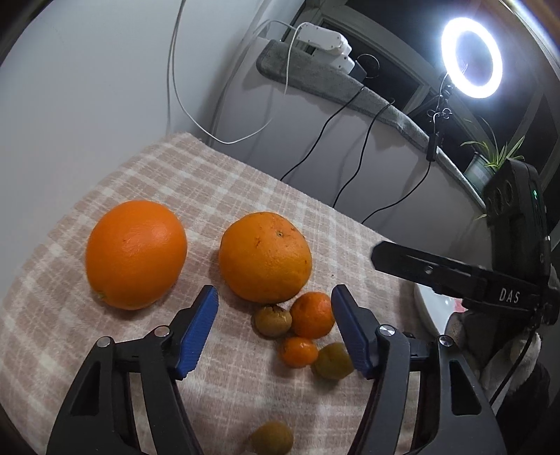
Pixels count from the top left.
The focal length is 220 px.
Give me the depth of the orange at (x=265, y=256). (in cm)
~13.6 cm
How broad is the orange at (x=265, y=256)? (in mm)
~64 mm
